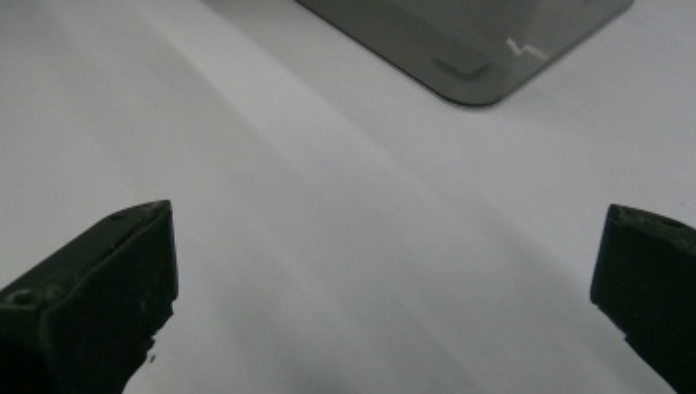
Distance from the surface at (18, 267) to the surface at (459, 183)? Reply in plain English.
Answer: I'd say 6.5 inches.
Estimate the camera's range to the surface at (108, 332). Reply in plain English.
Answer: About 2.6 inches from the camera.
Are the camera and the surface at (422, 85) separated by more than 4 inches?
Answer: yes
